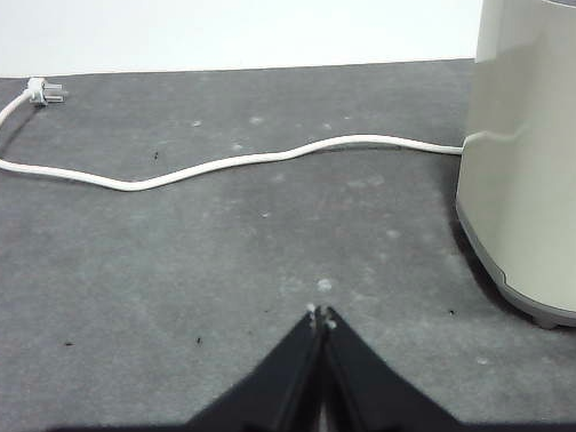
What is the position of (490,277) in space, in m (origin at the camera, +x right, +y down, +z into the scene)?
(0.130, 0.039, 0.325)

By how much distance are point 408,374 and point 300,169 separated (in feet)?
0.80

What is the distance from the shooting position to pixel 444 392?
0.833 feet

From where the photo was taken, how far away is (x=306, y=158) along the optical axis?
1.601ft

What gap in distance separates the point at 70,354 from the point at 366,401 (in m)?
0.25

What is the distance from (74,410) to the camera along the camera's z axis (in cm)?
26.3

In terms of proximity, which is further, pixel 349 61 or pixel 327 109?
pixel 349 61

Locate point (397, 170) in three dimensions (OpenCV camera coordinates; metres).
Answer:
(0.097, -0.040, 0.457)

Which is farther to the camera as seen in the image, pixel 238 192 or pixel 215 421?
pixel 238 192

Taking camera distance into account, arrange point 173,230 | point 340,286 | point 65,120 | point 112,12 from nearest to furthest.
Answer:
point 340,286
point 173,230
point 65,120
point 112,12

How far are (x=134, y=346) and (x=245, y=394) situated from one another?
8.91 inches

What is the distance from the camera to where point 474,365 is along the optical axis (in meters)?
0.27

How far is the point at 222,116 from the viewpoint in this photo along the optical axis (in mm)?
589

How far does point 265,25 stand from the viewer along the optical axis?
2.354 ft

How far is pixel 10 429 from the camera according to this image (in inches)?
10.10

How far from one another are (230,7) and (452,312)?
55.1 cm

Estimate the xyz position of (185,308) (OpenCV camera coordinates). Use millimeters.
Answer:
(-62, 56, 321)

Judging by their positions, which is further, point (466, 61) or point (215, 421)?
point (466, 61)

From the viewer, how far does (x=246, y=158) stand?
0.48m

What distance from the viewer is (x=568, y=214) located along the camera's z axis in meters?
0.24

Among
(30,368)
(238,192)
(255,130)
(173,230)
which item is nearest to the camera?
(30,368)

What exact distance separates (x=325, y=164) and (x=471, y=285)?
19.8 centimetres
